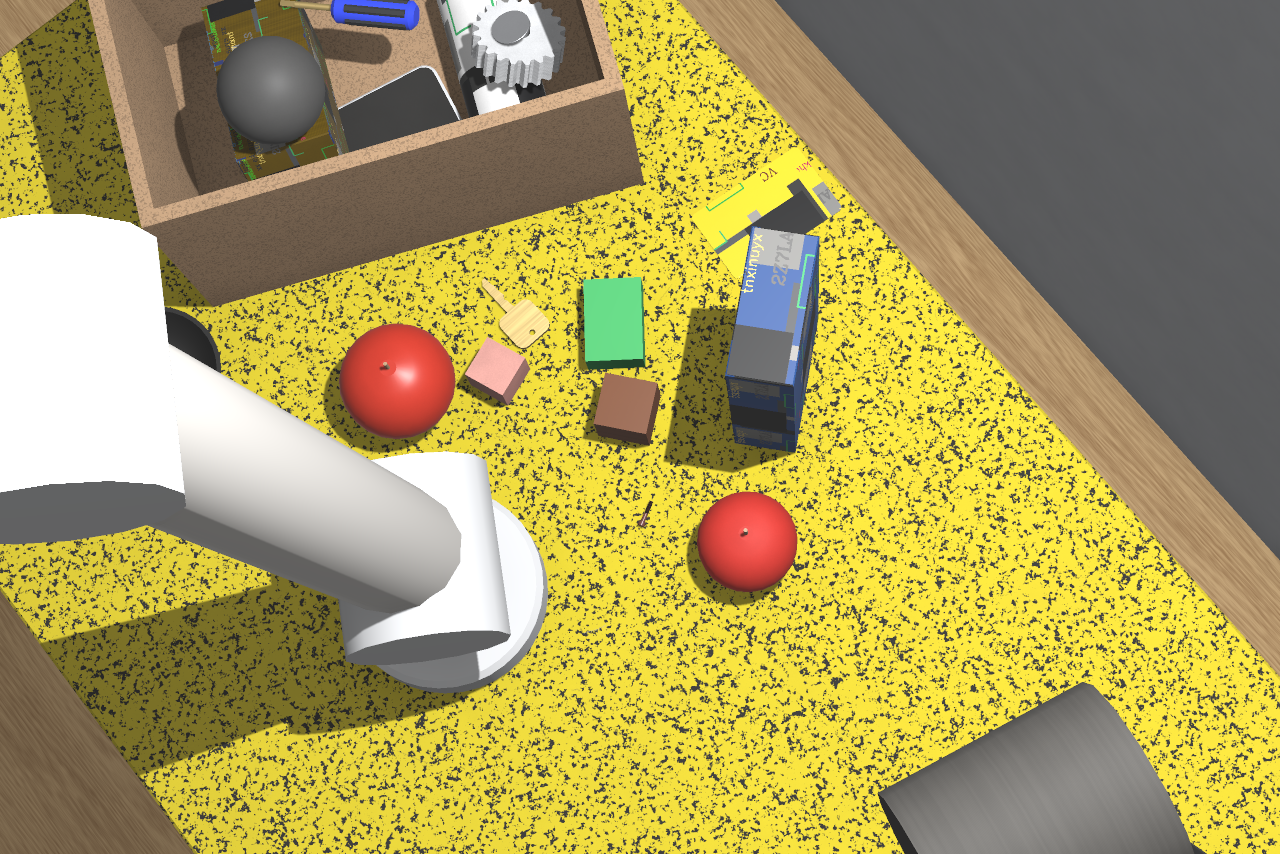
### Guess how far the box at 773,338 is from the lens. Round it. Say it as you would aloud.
One hundred thirty-two centimetres.

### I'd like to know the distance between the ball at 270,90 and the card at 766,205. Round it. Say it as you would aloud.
Thirty-four centimetres.

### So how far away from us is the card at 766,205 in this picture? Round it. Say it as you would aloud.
One hundred fifty-three centimetres.

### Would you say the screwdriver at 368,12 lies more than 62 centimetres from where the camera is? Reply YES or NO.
YES.

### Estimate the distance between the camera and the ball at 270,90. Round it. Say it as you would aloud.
One hundred thirty-nine centimetres.

